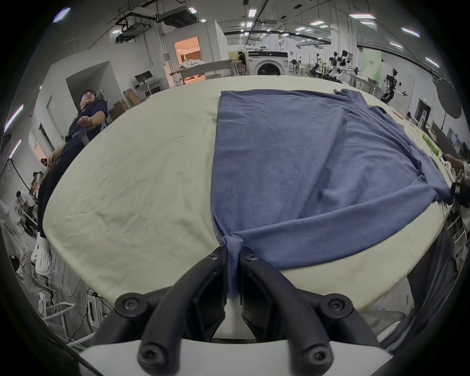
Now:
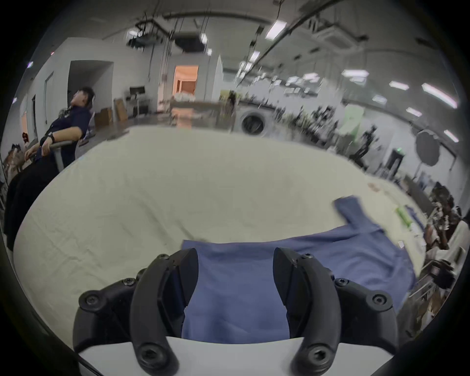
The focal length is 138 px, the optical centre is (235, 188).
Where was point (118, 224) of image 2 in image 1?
[154, 125]
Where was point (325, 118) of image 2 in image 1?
[344, 62]
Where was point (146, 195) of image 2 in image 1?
[177, 108]
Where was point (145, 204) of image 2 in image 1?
[176, 111]
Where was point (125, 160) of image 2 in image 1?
[153, 104]
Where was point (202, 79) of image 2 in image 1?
[205, 46]
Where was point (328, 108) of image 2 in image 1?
[344, 52]
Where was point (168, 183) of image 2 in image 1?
[194, 99]
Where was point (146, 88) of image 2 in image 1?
[152, 72]
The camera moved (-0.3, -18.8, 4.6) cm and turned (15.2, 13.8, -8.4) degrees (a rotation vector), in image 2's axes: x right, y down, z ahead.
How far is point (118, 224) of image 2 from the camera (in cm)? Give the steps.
Match in image 1: (154, 125)
Lens distortion: too large to triangulate
Depth by eye: about 21.3 cm
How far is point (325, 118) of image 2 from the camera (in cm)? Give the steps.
Match in image 1: (344, 62)
Lens distortion: too large to triangulate
Depth by eye: about 387.1 cm
